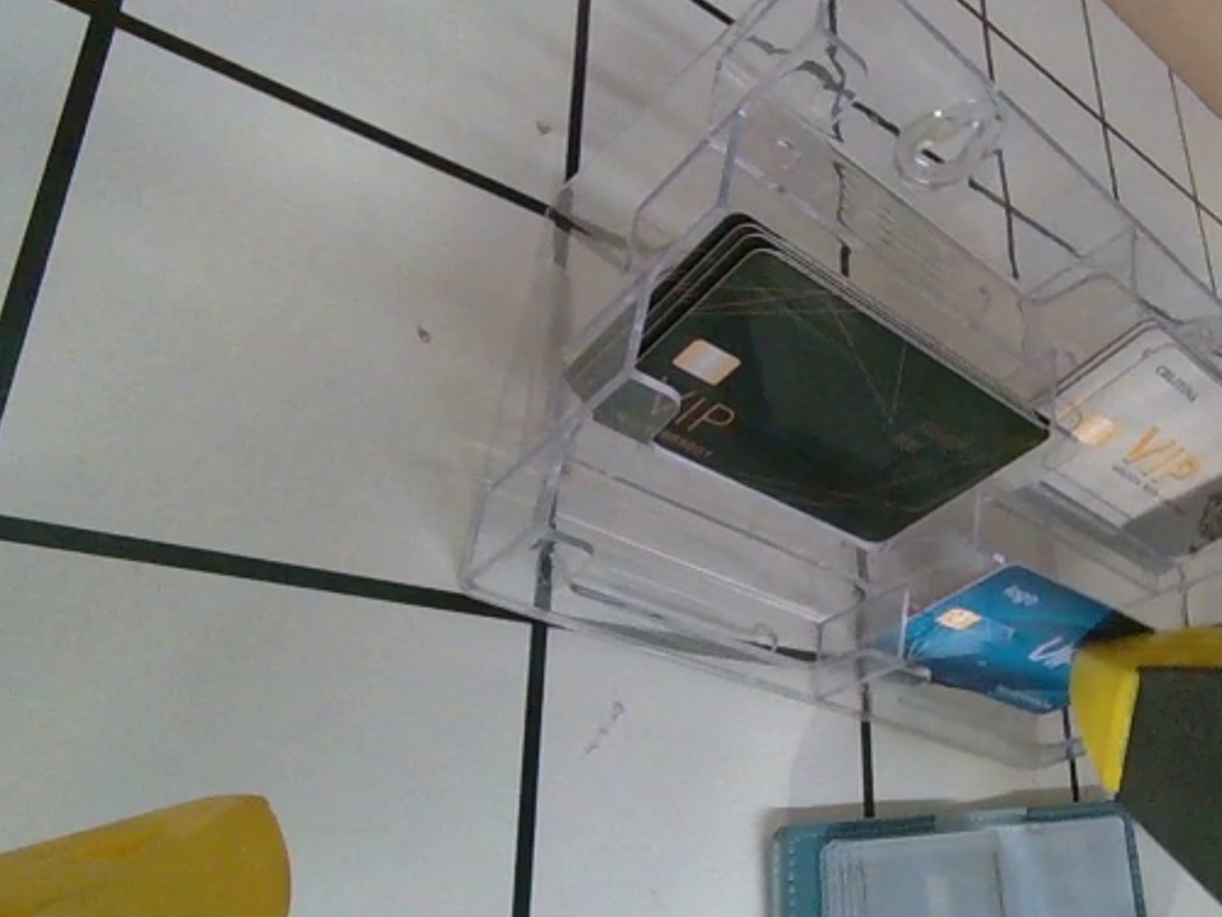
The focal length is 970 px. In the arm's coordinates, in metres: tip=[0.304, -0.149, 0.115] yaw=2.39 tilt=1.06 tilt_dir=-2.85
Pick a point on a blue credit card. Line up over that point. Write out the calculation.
Blue credit card: at (1006, 632)
Going straight down, the gripper lands at: (350, 867)
Gap right in the image ≈ 0.146 m
Gap up in the image ≈ 0.058 m
Image right, in the arm's axes = (cos(yaw), sin(yaw)) = (cos(2.39), sin(2.39)) = (-0.731, 0.683)
Image up, in the arm's axes = (-sin(yaw), cos(yaw)) = (-0.683, -0.731)
Move = gap right × image right + gap up × image up = 0.146 × (-0.731, 0.683) + 0.058 × (-0.683, -0.731) = (-0.146, 0.057) m
New position = tip + move = (0.304, -0.149) + (-0.146, 0.057) = (0.158, -0.092) m
Distance to move = √((-0.146)² + 0.057²) = 0.157 m
Lined up before moving (within 0.02 m)? 0.157 ≥ 0.02, so no
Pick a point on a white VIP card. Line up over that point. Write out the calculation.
White VIP card: at (1167, 447)
Going straight down, the gripper lands at: (350, 867)
Gap right in the image ≈ 0.156 m
Gap up in the image ≈ 0.098 m
Image right, in the arm's axes = (cos(yaw), sin(yaw)) = (cos(2.39), sin(2.39)) = (-0.731, 0.683)
Image up, in the arm's axes = (-sin(yaw), cos(yaw)) = (-0.683, -0.731)
Move = gap right × image right + gap up × image up = 0.156 × (-0.731, 0.683) + 0.098 × (-0.683, -0.731) = (-0.181, 0.035) m
New position = tip + move = (0.304, -0.149) + (-0.181, 0.035) = (0.123, -0.114) m
Distance to move = √((-0.181)² + 0.035²) = 0.184 m
Lined up before moving (within 0.02 m)? 0.184 ≥ 0.02, so no
